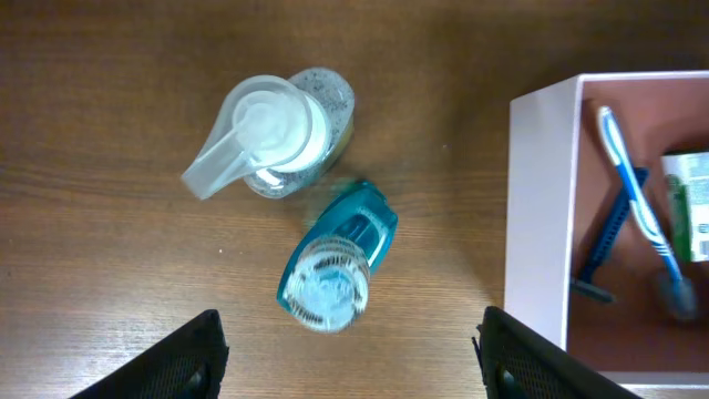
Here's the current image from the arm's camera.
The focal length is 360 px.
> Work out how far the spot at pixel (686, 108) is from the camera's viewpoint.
Close to 0.290 m.
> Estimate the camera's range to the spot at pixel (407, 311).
The camera is 0.317 m from the spot at pixel (407, 311).
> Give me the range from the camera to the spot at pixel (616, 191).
Around 0.299 m.
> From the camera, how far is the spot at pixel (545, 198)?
0.239 m or so.
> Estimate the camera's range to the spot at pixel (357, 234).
The camera is 0.171 m from the spot at pixel (357, 234).
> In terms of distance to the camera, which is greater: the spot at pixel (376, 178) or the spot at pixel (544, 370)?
Farther: the spot at pixel (376, 178)
